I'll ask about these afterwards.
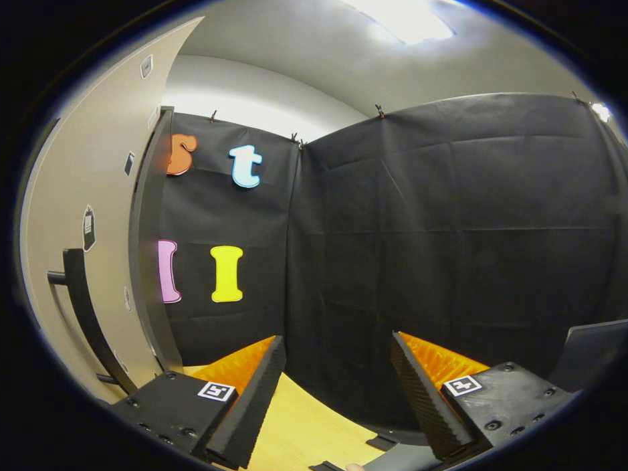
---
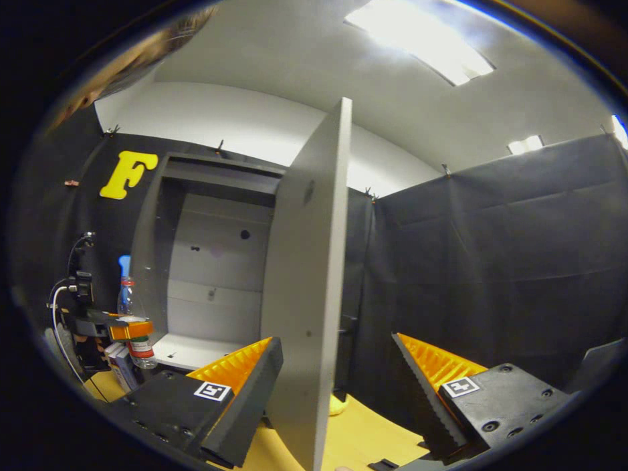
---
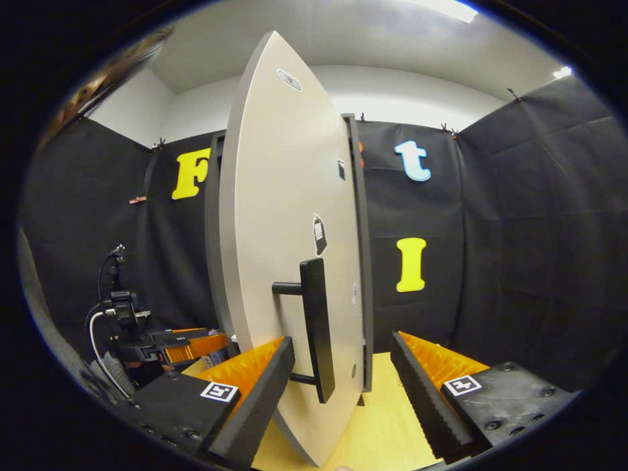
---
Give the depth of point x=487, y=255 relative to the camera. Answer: The distance from the camera to point x=487, y=255 is 793mm.
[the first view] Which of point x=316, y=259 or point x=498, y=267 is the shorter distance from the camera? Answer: Checking point x=316, y=259 against point x=498, y=267, the one with less depth is point x=498, y=267.
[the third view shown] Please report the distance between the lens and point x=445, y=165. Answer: The photo places point x=445, y=165 at a depth of 978mm.
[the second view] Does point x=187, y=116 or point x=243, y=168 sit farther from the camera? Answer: Of the pair point x=187, y=116 and point x=243, y=168, the one farther out is point x=187, y=116.
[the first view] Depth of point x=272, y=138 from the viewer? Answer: From the lens, point x=272, y=138 is about 1128mm away.
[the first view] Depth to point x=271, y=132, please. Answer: The photo places point x=271, y=132 at a depth of 1138mm.
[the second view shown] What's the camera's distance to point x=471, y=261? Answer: The camera sees point x=471, y=261 at a depth of 730mm.
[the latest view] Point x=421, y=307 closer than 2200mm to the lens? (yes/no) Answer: Yes.
